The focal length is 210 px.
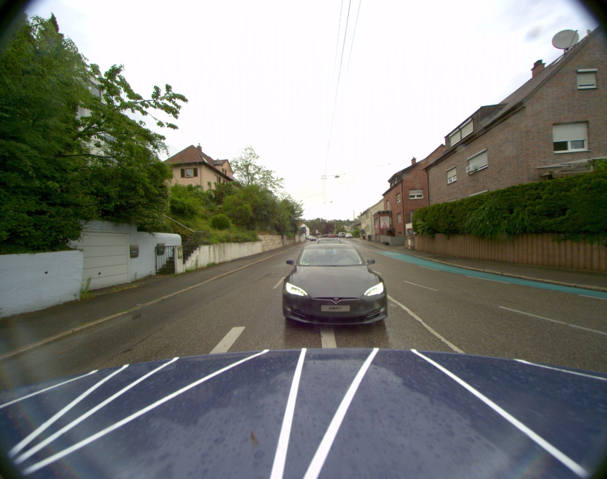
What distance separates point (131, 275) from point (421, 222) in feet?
63.9

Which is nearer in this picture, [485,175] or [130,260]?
[130,260]

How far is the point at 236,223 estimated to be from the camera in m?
20.7

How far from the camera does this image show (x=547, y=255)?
9.86 metres

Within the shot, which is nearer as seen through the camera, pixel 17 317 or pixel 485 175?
pixel 17 317

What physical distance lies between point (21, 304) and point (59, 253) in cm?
156

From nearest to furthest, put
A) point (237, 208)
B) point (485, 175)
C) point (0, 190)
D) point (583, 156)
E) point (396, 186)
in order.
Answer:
point (0, 190) < point (583, 156) < point (485, 175) < point (237, 208) < point (396, 186)

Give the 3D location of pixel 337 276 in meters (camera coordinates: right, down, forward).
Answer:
(0.68, 0.71, 4.40)

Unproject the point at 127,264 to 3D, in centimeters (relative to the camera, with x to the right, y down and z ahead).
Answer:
(-760, 96, 917)

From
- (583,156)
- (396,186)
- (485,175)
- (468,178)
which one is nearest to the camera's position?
(583,156)

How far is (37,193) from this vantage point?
17.1 ft

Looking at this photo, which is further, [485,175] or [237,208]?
[237,208]

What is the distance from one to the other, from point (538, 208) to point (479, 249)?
363 cm

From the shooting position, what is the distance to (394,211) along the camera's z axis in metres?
33.0

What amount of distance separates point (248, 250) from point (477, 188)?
19.2 meters

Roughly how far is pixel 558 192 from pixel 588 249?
2.61m

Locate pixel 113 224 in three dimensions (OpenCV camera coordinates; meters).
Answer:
(-7.68, -0.69, 8.56)

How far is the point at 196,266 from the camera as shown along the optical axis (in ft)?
39.8

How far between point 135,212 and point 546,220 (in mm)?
20300

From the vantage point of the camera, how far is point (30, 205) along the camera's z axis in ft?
16.8

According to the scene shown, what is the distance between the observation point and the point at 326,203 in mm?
42663

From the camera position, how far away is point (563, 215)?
30.8 ft

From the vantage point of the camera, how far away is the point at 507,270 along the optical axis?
10157 mm
